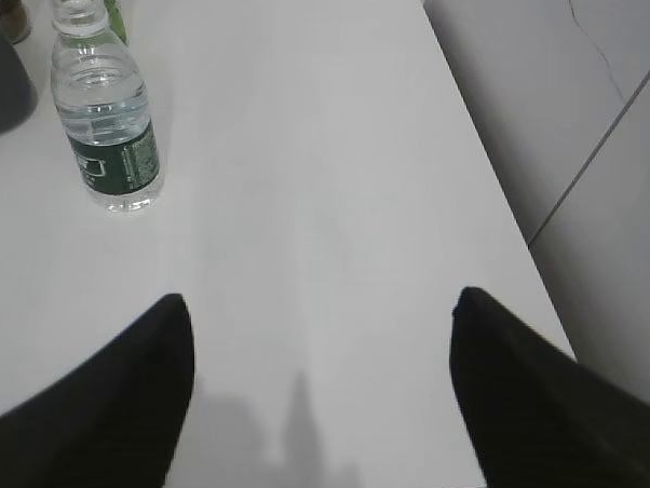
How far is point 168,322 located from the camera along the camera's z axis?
0.10 metres

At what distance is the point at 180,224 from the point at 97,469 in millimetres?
357

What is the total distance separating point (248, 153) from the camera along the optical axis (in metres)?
0.47

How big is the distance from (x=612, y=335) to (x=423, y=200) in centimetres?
18.4

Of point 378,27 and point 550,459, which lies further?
point 378,27

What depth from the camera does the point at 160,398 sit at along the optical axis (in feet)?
0.33

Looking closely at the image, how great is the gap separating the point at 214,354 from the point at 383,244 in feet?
0.52

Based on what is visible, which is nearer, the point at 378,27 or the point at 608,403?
the point at 608,403

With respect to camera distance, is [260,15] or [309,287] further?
[260,15]

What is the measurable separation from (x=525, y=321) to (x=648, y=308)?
0.09m

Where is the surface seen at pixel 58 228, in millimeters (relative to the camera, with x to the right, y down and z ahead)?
(-200, -12, 404)

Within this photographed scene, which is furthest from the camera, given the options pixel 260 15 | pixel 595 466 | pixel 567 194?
pixel 260 15

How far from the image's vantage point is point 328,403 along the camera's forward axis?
350 mm

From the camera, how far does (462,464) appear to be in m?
0.34

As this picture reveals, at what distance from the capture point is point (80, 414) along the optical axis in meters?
0.07

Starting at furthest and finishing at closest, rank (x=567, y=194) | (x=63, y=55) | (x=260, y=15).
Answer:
(x=260, y=15) → (x=567, y=194) → (x=63, y=55)

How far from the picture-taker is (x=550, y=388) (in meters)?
0.08

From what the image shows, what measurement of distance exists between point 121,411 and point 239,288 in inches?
12.17

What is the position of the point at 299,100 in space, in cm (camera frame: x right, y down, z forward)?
(-2.5, -14.2, 52.0)

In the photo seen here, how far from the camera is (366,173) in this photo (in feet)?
1.55

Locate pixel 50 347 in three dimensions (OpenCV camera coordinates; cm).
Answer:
(-17.8, 6.7, 35.2)

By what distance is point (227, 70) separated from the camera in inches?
21.01
